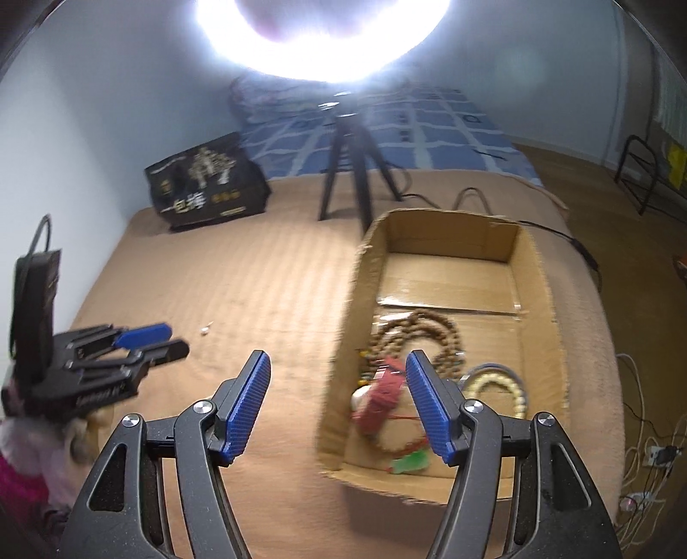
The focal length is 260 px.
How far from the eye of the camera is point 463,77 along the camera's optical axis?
0.956 m

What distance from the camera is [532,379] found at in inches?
6.93

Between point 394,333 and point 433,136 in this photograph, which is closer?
point 394,333

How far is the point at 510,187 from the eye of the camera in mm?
376

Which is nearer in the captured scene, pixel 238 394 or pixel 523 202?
pixel 238 394

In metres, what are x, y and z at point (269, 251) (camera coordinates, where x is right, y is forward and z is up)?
(-0.100, 0.374, 0.050)

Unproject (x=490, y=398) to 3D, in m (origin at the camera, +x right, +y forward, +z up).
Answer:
(0.134, 0.188, -0.099)

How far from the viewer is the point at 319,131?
70.7 cm

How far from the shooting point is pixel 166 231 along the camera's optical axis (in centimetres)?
49.0

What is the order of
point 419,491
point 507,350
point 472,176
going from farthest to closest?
point 472,176
point 507,350
point 419,491

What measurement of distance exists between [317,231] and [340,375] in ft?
0.790

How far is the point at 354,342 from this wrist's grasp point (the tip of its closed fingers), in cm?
9.1

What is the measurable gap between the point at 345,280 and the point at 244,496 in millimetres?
261

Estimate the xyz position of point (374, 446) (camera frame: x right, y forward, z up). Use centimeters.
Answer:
(3.0, 18.8, -13.2)

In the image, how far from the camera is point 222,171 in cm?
38.8

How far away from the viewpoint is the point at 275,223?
0.414 m

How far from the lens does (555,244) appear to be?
0.285 meters

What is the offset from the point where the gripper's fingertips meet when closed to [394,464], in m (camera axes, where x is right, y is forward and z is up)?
(0.044, 0.043, -0.106)

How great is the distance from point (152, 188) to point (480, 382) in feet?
1.981

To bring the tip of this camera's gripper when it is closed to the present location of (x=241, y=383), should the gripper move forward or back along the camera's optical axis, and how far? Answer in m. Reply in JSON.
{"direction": "back", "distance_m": 0.040}

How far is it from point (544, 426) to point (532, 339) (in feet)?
0.593

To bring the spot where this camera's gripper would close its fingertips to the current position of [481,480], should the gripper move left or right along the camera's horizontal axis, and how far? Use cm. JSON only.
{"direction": "right", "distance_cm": 3.3}

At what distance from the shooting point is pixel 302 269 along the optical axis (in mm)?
338

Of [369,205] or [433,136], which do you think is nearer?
[369,205]

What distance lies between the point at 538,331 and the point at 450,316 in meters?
0.093

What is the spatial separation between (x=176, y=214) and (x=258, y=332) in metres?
0.333

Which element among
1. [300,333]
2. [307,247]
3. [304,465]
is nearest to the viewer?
[304,465]
